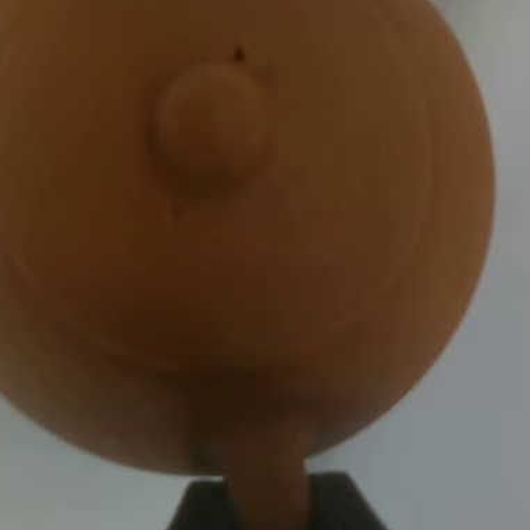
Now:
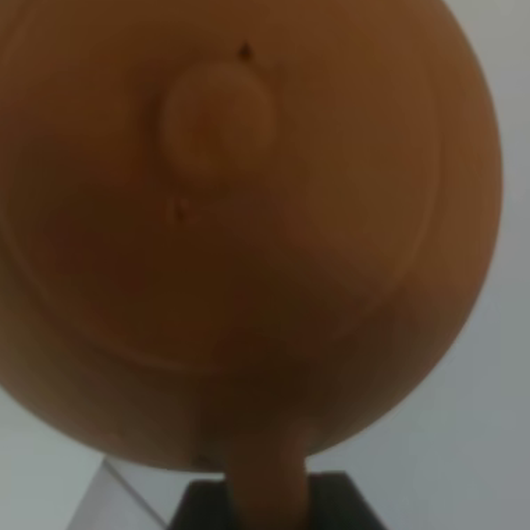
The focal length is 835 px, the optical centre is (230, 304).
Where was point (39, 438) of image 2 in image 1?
hidden
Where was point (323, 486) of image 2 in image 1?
on the gripper
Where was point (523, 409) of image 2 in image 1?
out of view
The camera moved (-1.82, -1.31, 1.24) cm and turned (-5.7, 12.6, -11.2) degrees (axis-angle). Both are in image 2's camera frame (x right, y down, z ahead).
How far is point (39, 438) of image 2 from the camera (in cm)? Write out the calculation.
Same point in image 1: hidden, so can't triangulate
Estimated depth: about 33.7 cm
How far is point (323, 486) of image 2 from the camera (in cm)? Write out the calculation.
Same point in image 1: it moves with the camera, so can't triangulate
Estimated depth: about 11.0 cm
